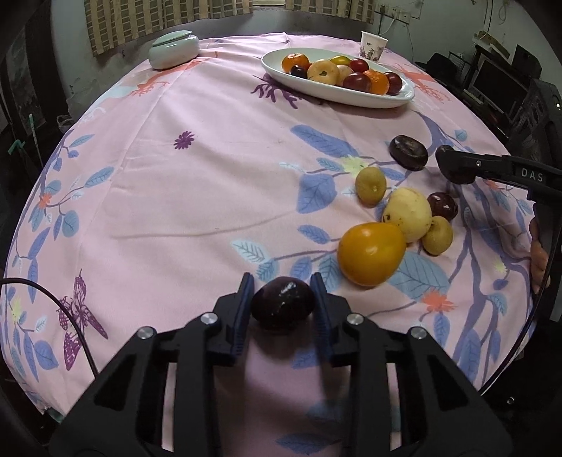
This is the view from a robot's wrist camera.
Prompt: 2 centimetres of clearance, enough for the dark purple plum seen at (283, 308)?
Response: no

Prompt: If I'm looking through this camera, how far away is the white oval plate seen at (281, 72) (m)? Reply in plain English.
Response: The white oval plate seen at (281, 72) is at a depth of 0.225 metres.

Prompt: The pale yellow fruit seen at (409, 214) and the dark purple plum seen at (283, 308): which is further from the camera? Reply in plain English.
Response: Comparing the pale yellow fruit seen at (409, 214) with the dark purple plum seen at (283, 308), the object at greater depth is the pale yellow fruit.

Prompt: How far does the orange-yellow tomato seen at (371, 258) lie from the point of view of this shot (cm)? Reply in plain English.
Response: In camera coordinates, the orange-yellow tomato seen at (371, 258) has a depth of 10.6 centimetres.

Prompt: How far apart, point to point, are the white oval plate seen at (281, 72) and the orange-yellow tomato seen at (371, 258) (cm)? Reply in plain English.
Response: Taking depth into account, the white oval plate seen at (281, 72) and the orange-yellow tomato seen at (371, 258) are 24.4 centimetres apart.

